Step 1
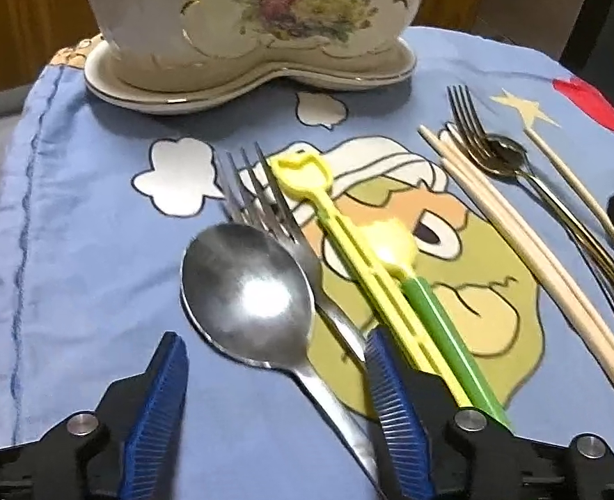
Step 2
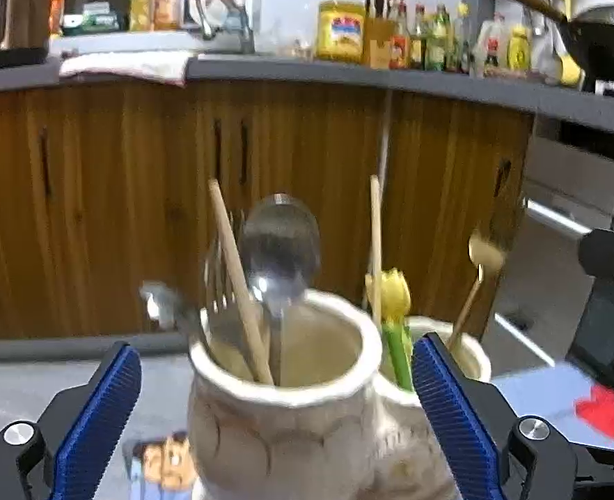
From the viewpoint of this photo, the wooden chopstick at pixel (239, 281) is 0.177 m away.
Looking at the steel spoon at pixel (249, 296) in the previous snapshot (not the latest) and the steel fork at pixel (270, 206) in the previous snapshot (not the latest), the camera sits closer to the steel spoon.
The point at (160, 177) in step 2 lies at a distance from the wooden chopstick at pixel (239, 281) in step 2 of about 0.833 m.
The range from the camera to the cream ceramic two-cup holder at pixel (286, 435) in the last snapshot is 0.157 m.
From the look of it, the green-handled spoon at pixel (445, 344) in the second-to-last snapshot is 0.138 m from the camera.
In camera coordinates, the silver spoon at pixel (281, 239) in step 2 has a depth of 0.199 m.
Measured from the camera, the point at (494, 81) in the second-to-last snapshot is 0.274 m away.
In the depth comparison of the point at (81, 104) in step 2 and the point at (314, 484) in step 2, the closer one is the point at (314, 484) in step 2.
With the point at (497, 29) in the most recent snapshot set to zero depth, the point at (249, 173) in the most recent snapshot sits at -0.181 m.
